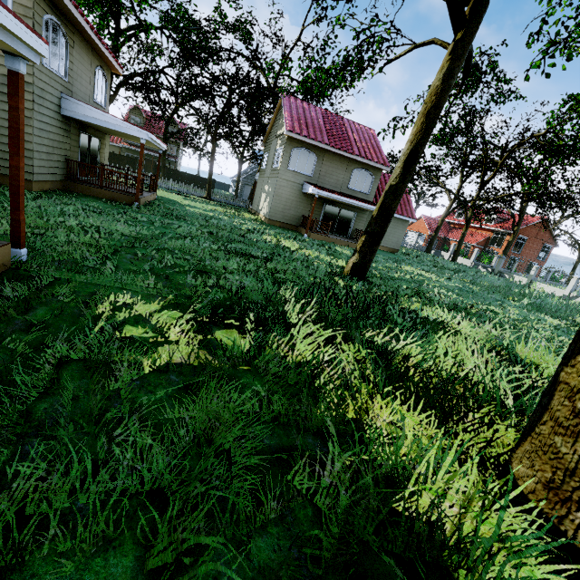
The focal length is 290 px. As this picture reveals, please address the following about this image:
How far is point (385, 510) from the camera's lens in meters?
2.02

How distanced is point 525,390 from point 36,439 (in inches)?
245

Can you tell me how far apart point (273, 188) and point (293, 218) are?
2.62 metres

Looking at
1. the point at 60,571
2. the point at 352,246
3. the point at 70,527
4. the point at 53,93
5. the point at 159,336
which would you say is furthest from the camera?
the point at 352,246

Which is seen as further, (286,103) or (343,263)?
(286,103)

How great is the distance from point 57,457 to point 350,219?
23.5m

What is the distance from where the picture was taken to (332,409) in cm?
288

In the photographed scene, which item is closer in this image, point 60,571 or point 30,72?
point 60,571

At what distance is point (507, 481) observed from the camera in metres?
2.60

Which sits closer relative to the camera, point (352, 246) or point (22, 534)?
point (22, 534)

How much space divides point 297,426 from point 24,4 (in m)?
13.9

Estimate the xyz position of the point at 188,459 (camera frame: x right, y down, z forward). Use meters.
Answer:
(-0.71, 1.18, 2.02)

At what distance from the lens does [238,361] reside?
3.62 m

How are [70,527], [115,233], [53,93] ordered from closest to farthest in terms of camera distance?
1. [70,527]
2. [115,233]
3. [53,93]

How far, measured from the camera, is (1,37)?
3316 millimetres

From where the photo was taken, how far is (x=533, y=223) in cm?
4253

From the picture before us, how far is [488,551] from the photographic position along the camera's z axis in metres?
1.96

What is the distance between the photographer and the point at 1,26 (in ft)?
10.7

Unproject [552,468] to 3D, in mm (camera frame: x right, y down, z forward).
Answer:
(2014, 1367, 2227)

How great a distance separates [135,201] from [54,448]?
13.2 m

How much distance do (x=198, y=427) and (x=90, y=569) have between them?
3.18 feet

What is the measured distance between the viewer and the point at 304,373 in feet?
11.5

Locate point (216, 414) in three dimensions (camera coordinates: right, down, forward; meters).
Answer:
(-0.68, 1.15, 2.68)
